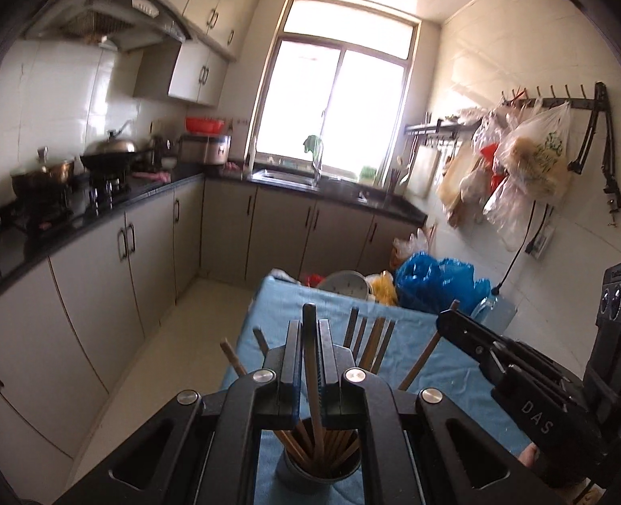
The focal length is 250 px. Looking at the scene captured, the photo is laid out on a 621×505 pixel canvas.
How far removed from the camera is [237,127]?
1.764 meters

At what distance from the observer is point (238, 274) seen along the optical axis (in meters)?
1.697

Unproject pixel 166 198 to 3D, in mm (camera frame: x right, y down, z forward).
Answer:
(-690, -268, 1026)

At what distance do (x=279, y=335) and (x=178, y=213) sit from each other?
1.032 metres

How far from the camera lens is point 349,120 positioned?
180.7 centimetres

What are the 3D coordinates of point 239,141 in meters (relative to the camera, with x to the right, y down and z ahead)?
(-0.575, -0.911, 1.811)

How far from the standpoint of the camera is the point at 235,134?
70.43 inches

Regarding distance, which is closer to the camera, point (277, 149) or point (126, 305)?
point (126, 305)

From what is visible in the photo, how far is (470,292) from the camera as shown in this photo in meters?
0.743

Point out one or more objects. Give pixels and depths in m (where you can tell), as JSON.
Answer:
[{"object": "single chopstick", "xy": [311, 376]}, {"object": "bright window", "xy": [331, 103]}, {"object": "blue plastic bag", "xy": [431, 276], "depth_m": 0.834}, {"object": "sink", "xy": [287, 177]}, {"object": "round metal bowl", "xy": [345, 282], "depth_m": 0.993}]

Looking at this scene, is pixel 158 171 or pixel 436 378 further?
pixel 158 171

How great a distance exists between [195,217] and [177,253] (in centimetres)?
27.1

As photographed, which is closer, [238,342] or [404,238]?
[238,342]

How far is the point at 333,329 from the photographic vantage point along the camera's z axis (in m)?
0.507

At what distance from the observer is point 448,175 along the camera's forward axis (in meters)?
1.117

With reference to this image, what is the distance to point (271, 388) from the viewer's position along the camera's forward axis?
0.239 feet

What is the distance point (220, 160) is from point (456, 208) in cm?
137.4

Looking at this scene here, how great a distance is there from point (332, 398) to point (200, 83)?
1.880 metres
